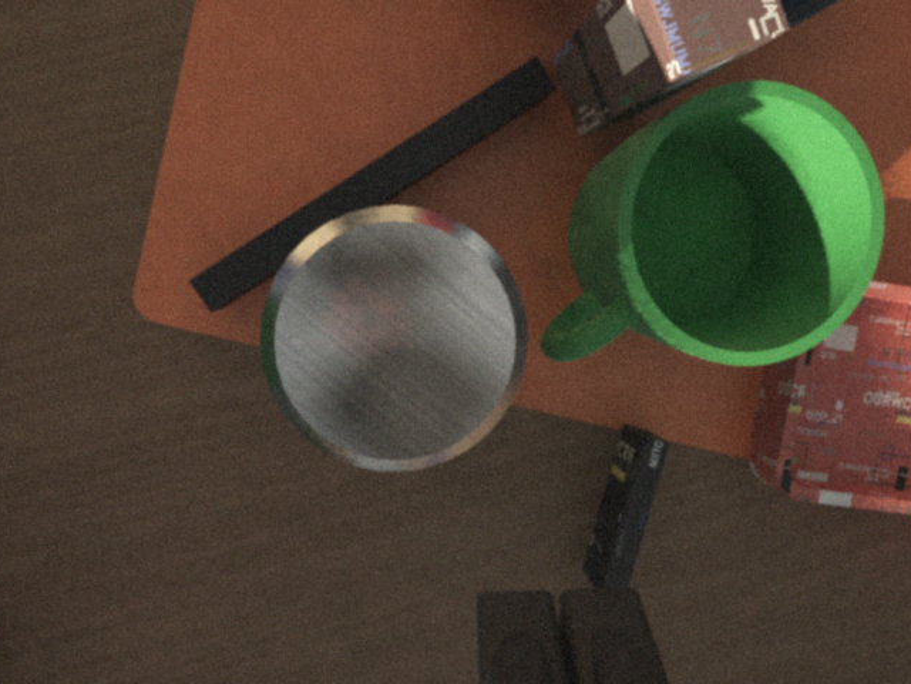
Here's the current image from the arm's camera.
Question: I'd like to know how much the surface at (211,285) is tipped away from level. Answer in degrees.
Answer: 0

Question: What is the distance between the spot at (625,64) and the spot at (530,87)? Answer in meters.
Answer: 0.051

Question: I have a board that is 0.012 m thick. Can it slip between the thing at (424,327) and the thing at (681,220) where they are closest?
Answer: Yes

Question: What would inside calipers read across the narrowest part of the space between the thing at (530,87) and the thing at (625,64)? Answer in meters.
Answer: 0.008

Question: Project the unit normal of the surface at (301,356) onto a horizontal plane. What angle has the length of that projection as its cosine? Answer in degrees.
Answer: 90

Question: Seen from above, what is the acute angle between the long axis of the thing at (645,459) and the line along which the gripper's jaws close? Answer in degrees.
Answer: 73

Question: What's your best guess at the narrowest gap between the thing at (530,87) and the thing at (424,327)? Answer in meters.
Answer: 0.004

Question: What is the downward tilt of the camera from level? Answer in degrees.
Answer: 81

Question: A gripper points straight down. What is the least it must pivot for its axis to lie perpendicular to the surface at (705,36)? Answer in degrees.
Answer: 0

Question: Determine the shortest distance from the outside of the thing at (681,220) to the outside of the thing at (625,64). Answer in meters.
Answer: 0.005

